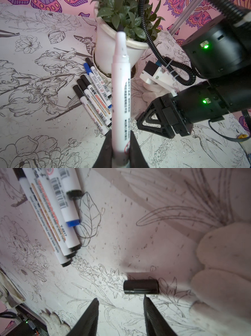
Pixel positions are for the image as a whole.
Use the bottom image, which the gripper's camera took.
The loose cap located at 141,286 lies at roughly 95mm from the camera.
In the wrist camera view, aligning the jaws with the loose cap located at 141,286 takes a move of 21mm to the right and 13mm up.
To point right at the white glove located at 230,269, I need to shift 76mm to the right and 46mm up.
